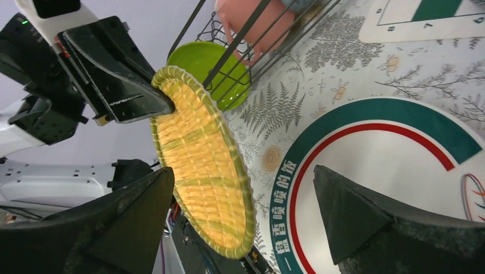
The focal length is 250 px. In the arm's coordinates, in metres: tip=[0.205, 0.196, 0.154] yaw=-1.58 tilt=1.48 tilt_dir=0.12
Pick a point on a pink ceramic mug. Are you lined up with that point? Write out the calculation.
Pink ceramic mug: at (234, 11)
Spot straight below the gripper: (373, 209)
Gap right in the image ≈ -0.062 m
Gap up in the image ≈ 0.273 m
Image right, in the arm's axes = (cos(yaw), sin(yaw)) = (cos(-1.58), sin(-1.58)) = (-0.009, -1.000)
Image up, in the arm's axes = (-sin(yaw), cos(yaw)) = (1.000, -0.009)
Move = gap right × image right + gap up × image up = -0.062 × (-0.009, -1.000) + 0.273 × (1.000, -0.009) = (0.274, 0.060) m
Goal = tip + move = (0.205, 0.196) + (0.274, 0.060) = (0.479, 0.256) m
Length of the move = √(0.274² + 0.060²) = 0.280 m
Lined up (within 0.02 m)? 0.280 ≥ 0.02, so no
